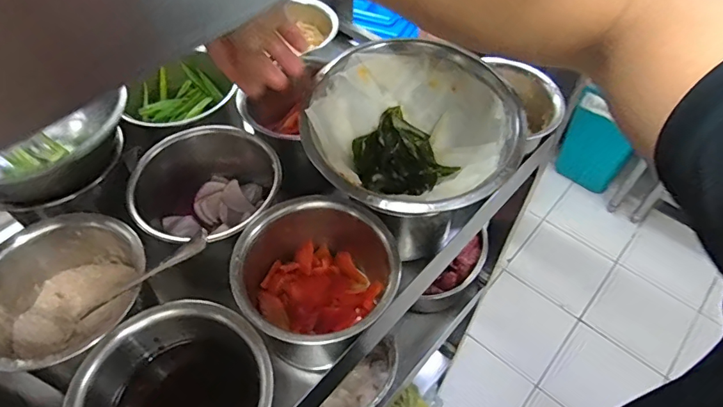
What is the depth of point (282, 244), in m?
0.329
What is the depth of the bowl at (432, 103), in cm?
38.3
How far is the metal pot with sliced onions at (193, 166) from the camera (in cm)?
41.5
